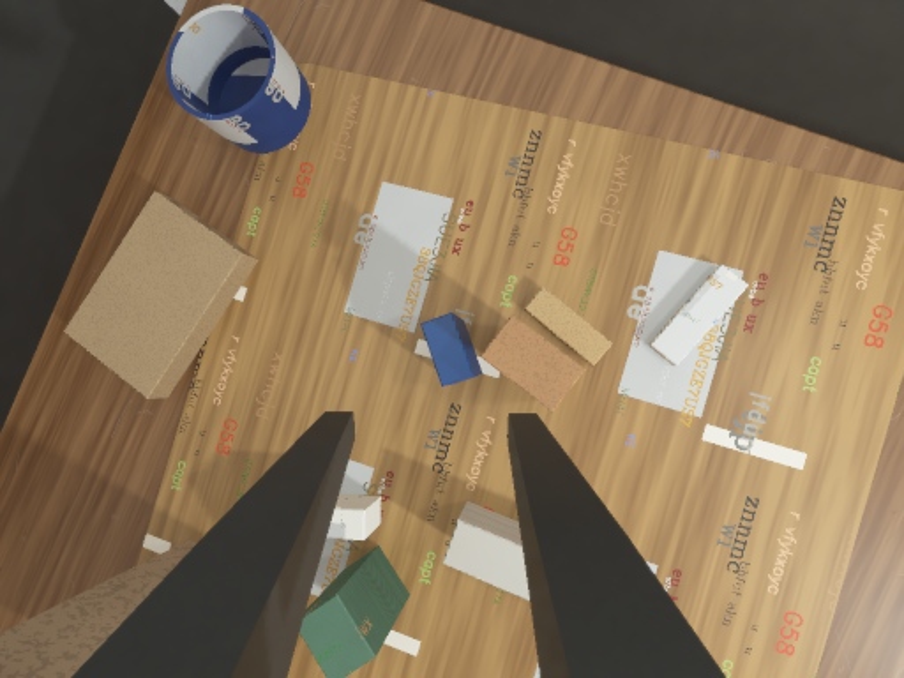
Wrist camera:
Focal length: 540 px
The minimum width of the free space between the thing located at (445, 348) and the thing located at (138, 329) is 136 mm.
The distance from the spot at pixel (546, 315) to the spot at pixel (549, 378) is 87 mm.
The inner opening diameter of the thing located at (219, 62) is 65 mm.
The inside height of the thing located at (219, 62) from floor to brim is 49 mm.
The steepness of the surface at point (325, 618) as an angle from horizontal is 0°.
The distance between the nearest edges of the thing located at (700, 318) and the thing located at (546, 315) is 22 mm.
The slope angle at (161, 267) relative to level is 0°.
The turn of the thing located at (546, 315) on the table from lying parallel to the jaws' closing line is 40°.
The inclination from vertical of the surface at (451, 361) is 90°.
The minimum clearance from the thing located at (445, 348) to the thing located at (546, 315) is 39 mm.
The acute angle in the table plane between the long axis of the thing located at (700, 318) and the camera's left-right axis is 49°.
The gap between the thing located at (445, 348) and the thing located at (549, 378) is 10 mm.
